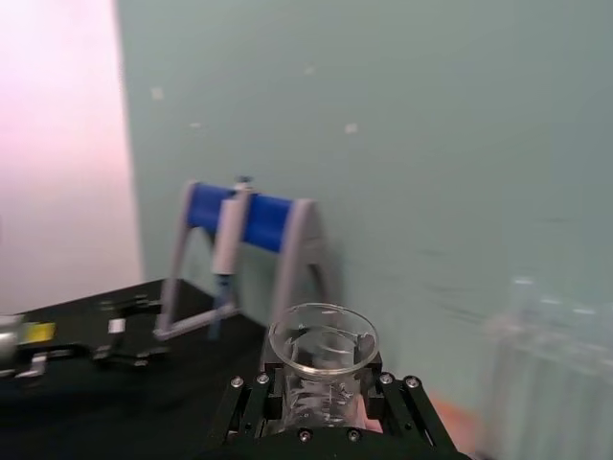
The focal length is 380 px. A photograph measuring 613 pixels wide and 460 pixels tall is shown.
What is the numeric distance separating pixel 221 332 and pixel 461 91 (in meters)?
0.541

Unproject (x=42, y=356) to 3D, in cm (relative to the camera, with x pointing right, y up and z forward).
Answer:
(-27.7, -13.5, 39.6)

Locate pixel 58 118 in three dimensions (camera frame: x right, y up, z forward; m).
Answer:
(-0.623, 0.285, 0.949)

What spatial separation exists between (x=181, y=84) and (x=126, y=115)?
1.130 ft

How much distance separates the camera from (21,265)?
3.188 feet

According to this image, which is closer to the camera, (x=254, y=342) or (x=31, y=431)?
(x=31, y=431)

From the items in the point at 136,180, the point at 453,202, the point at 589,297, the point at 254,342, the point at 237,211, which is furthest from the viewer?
the point at 136,180

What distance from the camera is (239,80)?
645 millimetres

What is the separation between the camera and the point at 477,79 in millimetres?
365

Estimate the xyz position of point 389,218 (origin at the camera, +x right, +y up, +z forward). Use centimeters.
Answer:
(10.6, 1.4, 46.9)

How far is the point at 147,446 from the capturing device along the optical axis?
1.394ft

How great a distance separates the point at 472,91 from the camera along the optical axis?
37.1 cm

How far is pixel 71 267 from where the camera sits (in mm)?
1047

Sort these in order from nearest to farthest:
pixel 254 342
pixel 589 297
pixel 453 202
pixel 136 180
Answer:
pixel 589 297
pixel 453 202
pixel 254 342
pixel 136 180

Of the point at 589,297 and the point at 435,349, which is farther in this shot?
the point at 435,349

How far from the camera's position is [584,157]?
31.3 cm

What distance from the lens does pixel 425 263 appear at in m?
0.442

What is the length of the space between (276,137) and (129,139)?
64.9cm

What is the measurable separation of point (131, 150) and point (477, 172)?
0.973m

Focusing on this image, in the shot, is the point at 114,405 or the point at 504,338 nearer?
the point at 504,338

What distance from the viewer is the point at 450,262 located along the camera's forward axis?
418 mm

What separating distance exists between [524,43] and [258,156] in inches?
16.42

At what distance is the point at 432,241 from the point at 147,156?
81.5 cm
